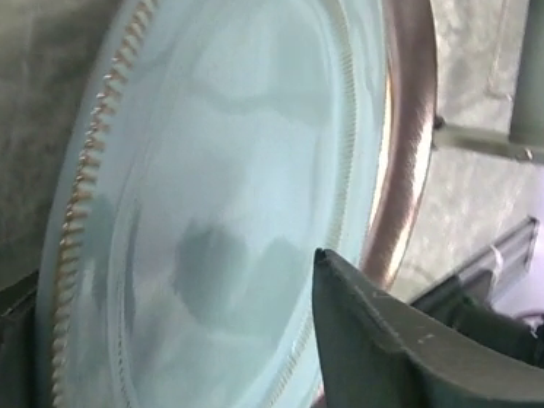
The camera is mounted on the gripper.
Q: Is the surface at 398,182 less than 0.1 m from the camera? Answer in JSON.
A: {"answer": false}
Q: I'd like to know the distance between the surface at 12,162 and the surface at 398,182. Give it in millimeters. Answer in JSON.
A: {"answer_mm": 203}
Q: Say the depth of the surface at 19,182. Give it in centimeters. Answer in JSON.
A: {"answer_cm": 15.9}
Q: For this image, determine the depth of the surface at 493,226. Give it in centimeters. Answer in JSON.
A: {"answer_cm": 59.3}
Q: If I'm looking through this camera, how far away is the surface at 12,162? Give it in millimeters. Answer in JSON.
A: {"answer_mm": 155}
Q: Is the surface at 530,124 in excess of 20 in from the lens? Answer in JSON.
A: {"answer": false}
